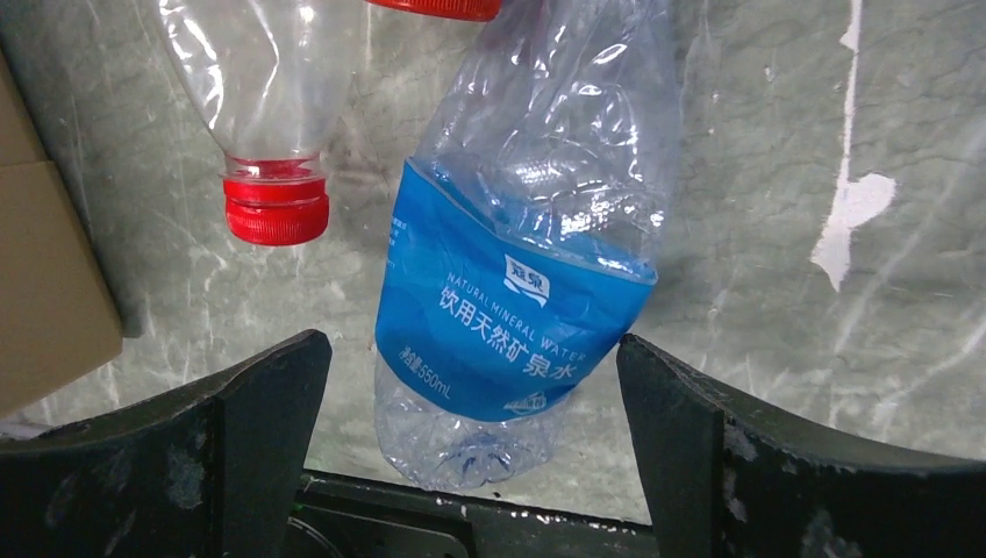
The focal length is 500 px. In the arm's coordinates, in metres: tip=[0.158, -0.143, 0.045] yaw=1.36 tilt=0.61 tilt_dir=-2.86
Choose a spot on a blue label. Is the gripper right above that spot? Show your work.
Blue label: at (501, 320)
Going straight down, the gripper lands at: (471, 341)
Gap right in the image ≈ 0.010 m
Gap up in the image ≈ 0.009 m
Image right, in the arm's axes = (cos(yaw), sin(yaw)) = (cos(1.36), sin(1.36)) = (0.209, 0.978)
Image up, in the arm's axes = (-sin(yaw), cos(yaw)) = (-0.978, 0.209)
Move = gap right × image right + gap up × image up = 0.010 × (0.209, 0.978) + 0.009 × (-0.978, 0.209) = (-0.007, 0.012) m
Goal = tip + move = (0.158, -0.143) + (-0.007, 0.012) = (0.151, -0.131) m
Distance to move = √((-0.007)² + 0.012²) = 0.014 m
Lined up (within 0.02 m)? 0.014 < 0.02, so yes
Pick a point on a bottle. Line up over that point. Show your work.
Bottle: at (262, 52)
Going straight down, the gripper lands at: (471, 341)
Gap right in the image ≈ -0.057 m
Gap up in the image ≈ 0.079 m
Image right, in the arm's axes = (cos(yaw), sin(yaw)) = (cos(1.36), sin(1.36)) = (0.209, 0.978)
Image up, in the arm's axes = (-sin(yaw), cos(yaw)) = (-0.978, 0.209)
Move = gap right × image right + gap up × image up = -0.057 × (0.209, 0.978) + 0.079 × (-0.978, 0.209) = (-0.089, -0.039) m
Goal = tip + move = (0.158, -0.143) + (-0.089, -0.039) = (0.069, -0.182) m
Distance to move = √((-0.089)² + (-0.039)²) = 0.097 m
Lined up before the move (within 0.02 m)? 0.097 ≥ 0.02, so no
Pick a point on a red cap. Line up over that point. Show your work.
Red cap: at (276, 212)
Going straight down, the gripper lands at: (471, 341)
Gap right in the image ≈ -0.063 m
Gap up in the image ≈ 0.035 m
Image right, in the arm's axes = (cos(yaw), sin(yaw)) = (cos(1.36), sin(1.36)) = (0.209, 0.978)
Image up, in the arm's axes = (-sin(yaw), cos(yaw)) = (-0.978, 0.209)
Move = gap right × image right + gap up × image up = -0.063 × (0.209, 0.978) + 0.035 × (-0.978, 0.209) = (-0.047, -0.054) m
Goal = tip + move = (0.158, -0.143) + (-0.047, -0.054) = (0.111, -0.197) m
Distance to move = √((-0.047)² + (-0.054)²) = 0.072 m
Lined up before the move (within 0.02 m)? 0.072 ≥ 0.02, so no
